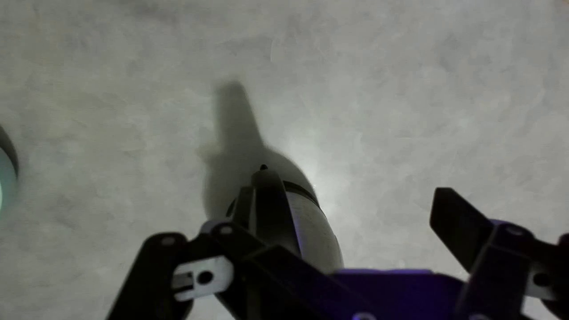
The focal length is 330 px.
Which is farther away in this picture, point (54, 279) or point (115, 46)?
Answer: Point (54, 279)
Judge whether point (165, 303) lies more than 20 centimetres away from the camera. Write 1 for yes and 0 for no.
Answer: 0
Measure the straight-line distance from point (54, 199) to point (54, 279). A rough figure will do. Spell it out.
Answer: Fourteen centimetres
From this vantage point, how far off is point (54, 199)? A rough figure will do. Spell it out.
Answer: Forty-eight centimetres
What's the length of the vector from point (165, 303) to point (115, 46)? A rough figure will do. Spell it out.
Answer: Forty-five centimetres
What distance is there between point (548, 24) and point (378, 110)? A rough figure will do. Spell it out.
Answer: Twenty-eight centimetres
